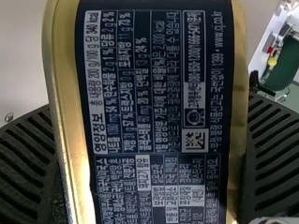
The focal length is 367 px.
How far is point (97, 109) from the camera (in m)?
0.09
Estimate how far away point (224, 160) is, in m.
0.10
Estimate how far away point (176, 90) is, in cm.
9.1
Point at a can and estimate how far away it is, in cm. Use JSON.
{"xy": [154, 127], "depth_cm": 9.4}
